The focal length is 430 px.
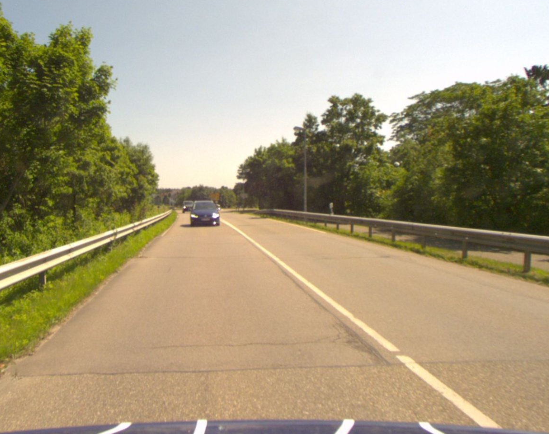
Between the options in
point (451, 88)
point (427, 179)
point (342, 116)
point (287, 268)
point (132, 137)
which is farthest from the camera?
point (451, 88)

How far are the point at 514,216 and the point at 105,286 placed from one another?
16.9 m

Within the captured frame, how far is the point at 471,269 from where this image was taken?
32.9ft

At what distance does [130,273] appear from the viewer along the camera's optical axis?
9.57 meters

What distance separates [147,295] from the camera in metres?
7.48

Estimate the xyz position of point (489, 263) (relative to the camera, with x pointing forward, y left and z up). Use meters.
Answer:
(12.01, -5.22, -1.15)

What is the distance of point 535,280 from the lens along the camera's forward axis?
8876 millimetres

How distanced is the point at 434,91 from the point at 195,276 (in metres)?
69.9

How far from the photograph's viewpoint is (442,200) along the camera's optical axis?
22.9 metres

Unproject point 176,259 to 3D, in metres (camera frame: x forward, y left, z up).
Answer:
(11.85, 2.82, -1.20)

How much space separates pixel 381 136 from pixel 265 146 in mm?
33485

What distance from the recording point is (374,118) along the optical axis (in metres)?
40.0

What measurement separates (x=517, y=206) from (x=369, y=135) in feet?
66.8

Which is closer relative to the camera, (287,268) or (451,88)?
(287,268)

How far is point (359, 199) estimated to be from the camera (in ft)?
116

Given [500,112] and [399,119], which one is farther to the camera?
[399,119]

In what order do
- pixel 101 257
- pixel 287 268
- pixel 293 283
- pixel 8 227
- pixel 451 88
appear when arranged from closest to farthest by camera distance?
pixel 293 283 < pixel 287 268 < pixel 101 257 < pixel 8 227 < pixel 451 88

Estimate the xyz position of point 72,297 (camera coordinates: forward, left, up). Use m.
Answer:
(6.77, 3.39, -1.35)

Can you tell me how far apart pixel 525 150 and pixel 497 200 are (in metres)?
2.24

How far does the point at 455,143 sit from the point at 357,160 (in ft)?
55.8

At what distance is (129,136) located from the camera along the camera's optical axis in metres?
51.0

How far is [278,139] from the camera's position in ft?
194

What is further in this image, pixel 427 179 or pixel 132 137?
pixel 132 137
